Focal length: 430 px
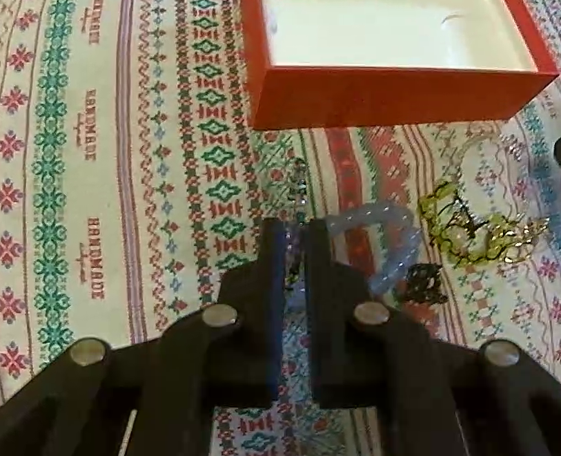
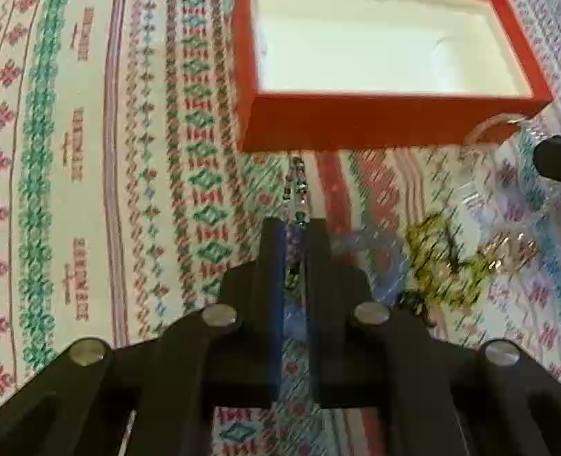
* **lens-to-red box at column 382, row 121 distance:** 20 centimetres
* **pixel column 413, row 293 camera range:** 22 centimetres
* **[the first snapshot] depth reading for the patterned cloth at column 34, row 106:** 20 centimetres
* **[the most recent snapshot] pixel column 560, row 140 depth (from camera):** 17 centimetres
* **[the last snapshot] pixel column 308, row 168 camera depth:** 22 centimetres
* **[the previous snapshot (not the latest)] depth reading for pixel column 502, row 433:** 6 centimetres
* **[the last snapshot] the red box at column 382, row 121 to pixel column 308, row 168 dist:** 5 centimetres
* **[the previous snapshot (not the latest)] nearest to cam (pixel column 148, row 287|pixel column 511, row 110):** Pixel column 148, row 287
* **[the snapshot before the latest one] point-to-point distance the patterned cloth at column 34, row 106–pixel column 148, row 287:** 12 centimetres
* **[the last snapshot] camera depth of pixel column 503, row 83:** 23 centimetres
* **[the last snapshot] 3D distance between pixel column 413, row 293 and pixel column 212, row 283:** 10 centimetres
